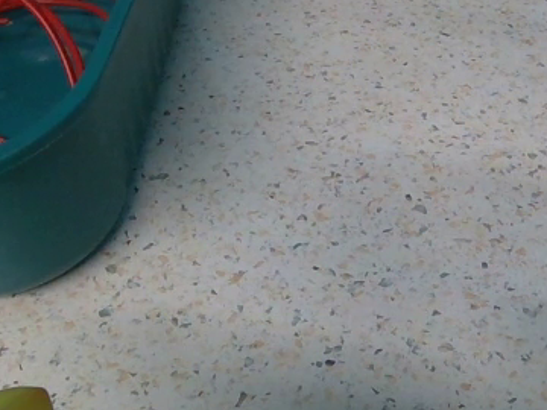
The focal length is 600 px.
What is the distance between the camera and the point at [224, 287]? I need it in millimetres. Roughly is fine. Answer: Roughly 200mm.
What is the depth value of the end teal tray at [82, 176]? I need it in millimetres. Roughly is fine. Answer: Roughly 183mm.
What's the depth to the point at [222, 47]? I need it in millimetres. Roughly is fine. Answer: Roughly 295mm.
Which one is closer up, the point at [406, 49] or the point at [126, 255]? Answer: The point at [126, 255].
What's the straight distance from the point at [406, 49] over to the end teal tray at [82, 176]? I need it in millimetres. Roughly is fine. Answer: Roughly 170mm.
Distance, the point at [411, 213] to the point at [222, 47]? I need it in millimetres. Roughly is fine. Answer: Roughly 136mm.
